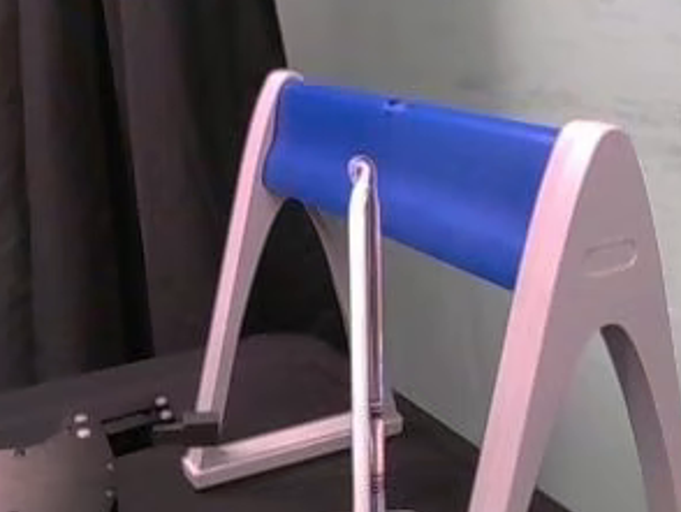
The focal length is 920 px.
Operator: Which one is deeper in the image, the point at 466,494 or the point at 89,158?
Robot: point at 89,158
Operator: What's the depth to the point at 533,466 in centimeters? No need to be exact. Just the number.
Robot: 37
Operator: Guess how far the point at 473,295 is from the lens. [centimeters] No need to be exact. Just the number.
Robot: 113
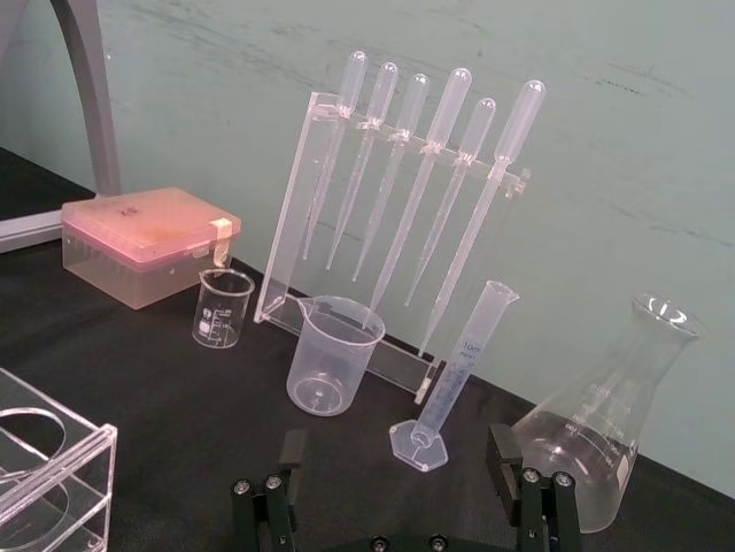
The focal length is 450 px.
Operator: Which one is deeper in the image, the point at 216,92 or the point at 532,70?
Robot: point at 216,92
Operator: What's the depth to the point at 635,267 in centimeters? No need to be exact. Just the number.
Robot: 58
Operator: Guess how far the point at 597,263 is from the lens. [centimeters] No need to be exact. Just the number.
Robot: 59
